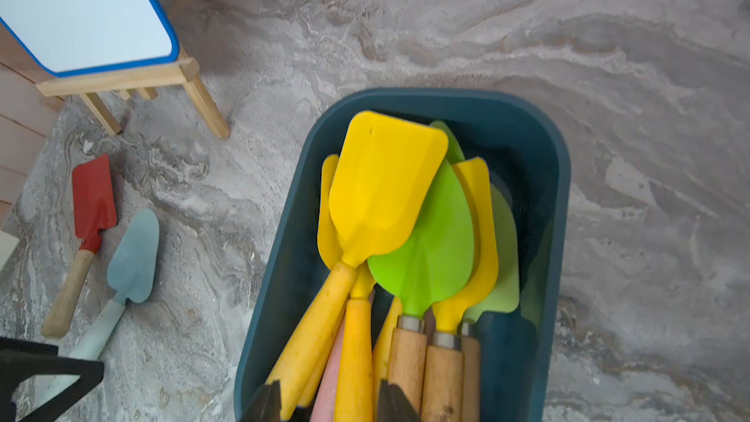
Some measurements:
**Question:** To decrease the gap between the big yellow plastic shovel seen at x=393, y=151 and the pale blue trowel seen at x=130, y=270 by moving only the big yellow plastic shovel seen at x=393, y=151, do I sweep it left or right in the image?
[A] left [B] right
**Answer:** [A]

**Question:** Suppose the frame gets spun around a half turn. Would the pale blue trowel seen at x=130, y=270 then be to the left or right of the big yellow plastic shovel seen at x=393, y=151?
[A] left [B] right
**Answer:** [B]

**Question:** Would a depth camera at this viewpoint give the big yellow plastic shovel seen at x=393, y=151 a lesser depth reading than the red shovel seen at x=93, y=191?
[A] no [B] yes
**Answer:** [B]

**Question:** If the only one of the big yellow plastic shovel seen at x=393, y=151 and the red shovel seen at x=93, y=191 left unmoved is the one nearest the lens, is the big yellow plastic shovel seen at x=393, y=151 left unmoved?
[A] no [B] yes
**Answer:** [B]

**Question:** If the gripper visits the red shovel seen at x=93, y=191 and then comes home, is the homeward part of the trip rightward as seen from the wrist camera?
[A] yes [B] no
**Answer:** [A]

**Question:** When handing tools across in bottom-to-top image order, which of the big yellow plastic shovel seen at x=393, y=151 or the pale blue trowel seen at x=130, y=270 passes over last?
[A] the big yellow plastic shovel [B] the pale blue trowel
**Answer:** [A]

